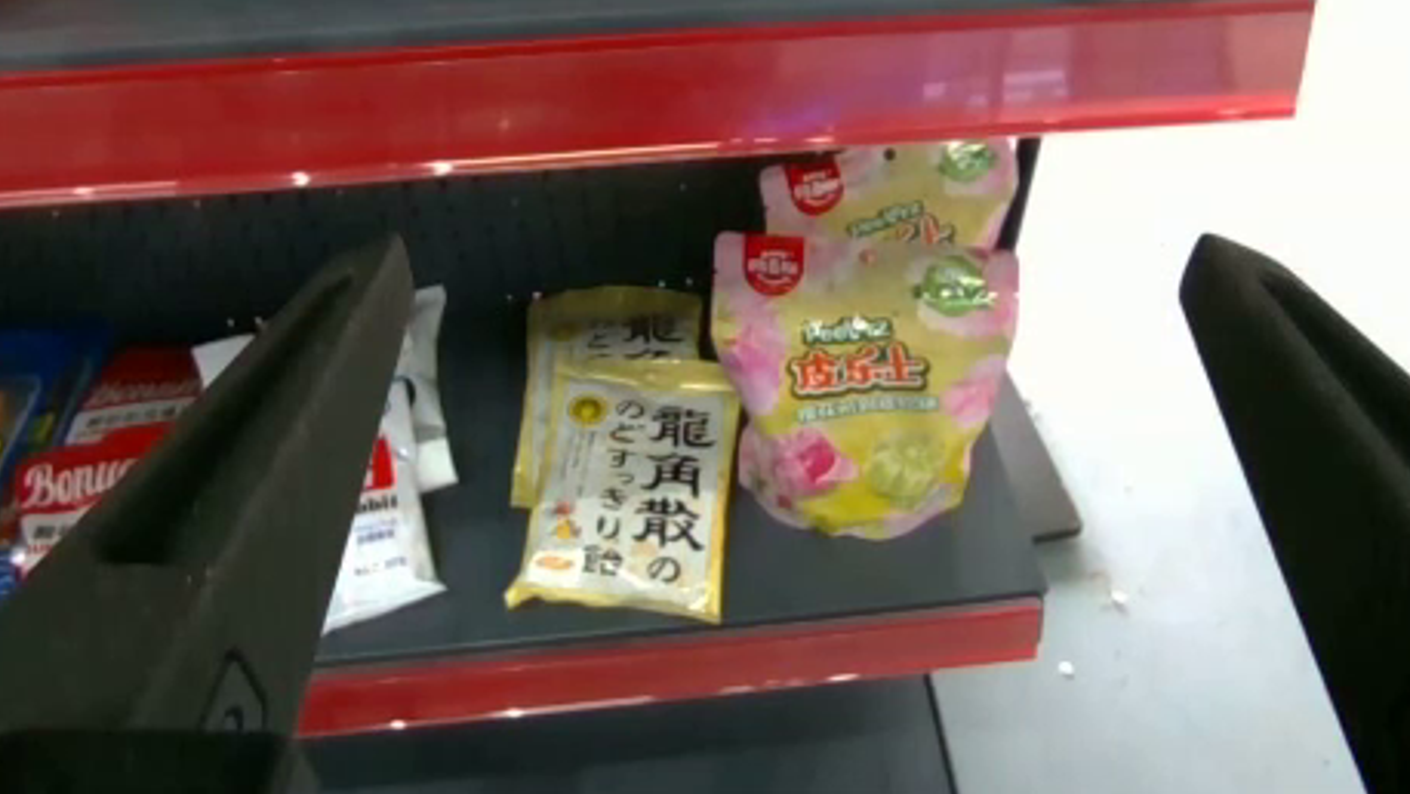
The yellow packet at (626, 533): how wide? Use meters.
0.124 meters or so.
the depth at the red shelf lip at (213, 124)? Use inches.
I'd say 12.0 inches.
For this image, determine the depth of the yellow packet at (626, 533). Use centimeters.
Close to 65.7 centimeters.
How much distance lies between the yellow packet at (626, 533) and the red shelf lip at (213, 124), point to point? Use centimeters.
I get 41.7 centimeters.
